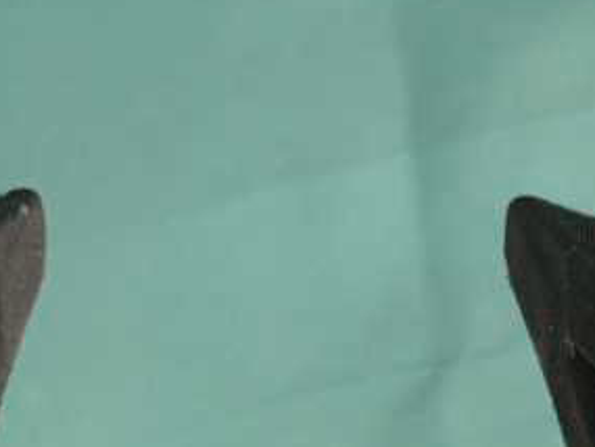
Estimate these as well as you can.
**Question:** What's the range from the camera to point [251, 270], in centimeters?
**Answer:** 44.9 cm

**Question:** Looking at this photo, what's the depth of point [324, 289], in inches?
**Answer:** 18.0 in

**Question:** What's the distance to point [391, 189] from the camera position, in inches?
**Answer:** 17.6 in

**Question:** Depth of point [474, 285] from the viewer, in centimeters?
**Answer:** 47.0 cm

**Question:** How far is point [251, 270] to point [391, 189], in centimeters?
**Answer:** 5.4 cm

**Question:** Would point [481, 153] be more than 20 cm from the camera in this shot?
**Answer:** Yep

